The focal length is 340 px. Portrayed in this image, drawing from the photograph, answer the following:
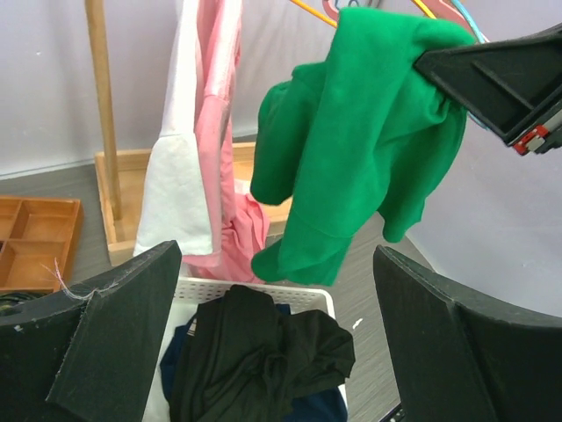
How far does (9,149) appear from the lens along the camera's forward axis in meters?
0.636

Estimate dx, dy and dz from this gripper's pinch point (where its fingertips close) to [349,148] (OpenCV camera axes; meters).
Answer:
(0.052, -0.063, 0.099)

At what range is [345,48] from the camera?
0.753 ft

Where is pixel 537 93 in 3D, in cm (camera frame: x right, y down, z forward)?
(16.5, -7.7, 21.9)

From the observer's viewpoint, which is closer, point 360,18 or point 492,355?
point 492,355

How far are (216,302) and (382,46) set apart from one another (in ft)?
1.344

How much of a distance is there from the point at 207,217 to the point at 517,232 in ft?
2.261

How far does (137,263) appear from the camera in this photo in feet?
0.373

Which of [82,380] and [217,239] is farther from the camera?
[217,239]

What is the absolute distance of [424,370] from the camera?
0.097 m

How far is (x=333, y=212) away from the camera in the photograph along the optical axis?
10.57 inches

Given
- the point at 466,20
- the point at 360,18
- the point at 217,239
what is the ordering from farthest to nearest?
the point at 466,20, the point at 217,239, the point at 360,18

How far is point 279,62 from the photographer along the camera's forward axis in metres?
0.835

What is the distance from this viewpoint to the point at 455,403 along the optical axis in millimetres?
82

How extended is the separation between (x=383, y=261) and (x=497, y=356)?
0.071m

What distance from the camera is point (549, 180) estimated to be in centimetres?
65.3

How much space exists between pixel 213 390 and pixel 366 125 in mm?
347

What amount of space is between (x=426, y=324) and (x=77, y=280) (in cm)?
62.0

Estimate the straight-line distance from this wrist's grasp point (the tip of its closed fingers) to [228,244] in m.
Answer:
0.503

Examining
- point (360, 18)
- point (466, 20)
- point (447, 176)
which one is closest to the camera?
point (360, 18)

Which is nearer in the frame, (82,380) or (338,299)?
(82,380)

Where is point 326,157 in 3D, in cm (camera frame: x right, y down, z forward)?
(3.3, -4.0, 25.5)

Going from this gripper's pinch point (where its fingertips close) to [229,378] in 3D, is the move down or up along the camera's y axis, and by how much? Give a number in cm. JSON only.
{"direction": "down", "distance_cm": 18.6}

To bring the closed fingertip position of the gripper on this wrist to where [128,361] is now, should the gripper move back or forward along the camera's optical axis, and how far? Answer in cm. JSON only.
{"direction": "back", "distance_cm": 4.9}

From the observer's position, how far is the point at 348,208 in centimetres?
26.6

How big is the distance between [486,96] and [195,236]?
10.82 inches

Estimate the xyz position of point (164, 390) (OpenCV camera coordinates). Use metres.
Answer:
(-0.170, 0.259, 0.496)
